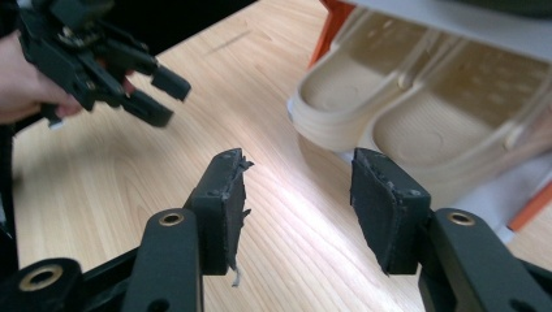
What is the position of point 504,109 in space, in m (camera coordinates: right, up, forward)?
(0.195, 0.039, 0.239)

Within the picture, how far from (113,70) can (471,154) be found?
0.327 metres

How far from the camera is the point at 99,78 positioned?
0.236 metres

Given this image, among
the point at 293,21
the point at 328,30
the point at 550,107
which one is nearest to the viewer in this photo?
the point at 550,107

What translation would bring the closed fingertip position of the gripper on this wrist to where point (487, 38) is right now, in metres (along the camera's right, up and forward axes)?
(0.078, 0.055, 0.003)

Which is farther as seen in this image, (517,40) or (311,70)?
(311,70)

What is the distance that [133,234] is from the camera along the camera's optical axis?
0.280 meters

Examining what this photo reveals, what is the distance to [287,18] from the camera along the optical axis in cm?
47.0

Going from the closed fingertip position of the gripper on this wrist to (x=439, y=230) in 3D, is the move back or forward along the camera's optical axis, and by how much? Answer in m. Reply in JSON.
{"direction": "back", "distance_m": 0.047}

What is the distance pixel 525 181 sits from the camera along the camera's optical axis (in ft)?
0.751

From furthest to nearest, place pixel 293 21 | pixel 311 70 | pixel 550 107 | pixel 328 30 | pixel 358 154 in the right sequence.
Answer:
pixel 293 21, pixel 328 30, pixel 311 70, pixel 550 107, pixel 358 154

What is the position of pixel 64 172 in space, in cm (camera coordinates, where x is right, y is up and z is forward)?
(-26.4, -2.1, 35.1)

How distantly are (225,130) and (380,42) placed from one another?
20.2 cm

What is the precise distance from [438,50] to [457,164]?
101 mm

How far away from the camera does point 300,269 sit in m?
0.232

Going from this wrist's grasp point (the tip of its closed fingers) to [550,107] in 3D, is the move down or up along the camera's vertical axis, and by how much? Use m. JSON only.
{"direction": "up", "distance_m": 0.038}

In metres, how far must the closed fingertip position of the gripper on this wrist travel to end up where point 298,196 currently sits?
0.163

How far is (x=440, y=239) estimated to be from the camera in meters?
0.064

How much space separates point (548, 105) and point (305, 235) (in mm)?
193

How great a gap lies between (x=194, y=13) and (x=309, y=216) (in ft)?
1.575

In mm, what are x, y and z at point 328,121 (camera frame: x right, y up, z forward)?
(46, 30, 245)

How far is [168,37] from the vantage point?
55.1 cm

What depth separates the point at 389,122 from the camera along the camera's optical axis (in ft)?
0.773

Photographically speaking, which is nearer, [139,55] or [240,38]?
[139,55]

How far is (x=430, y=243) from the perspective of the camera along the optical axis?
70 millimetres

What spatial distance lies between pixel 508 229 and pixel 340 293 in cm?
13.4

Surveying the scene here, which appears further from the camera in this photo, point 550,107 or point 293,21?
point 293,21
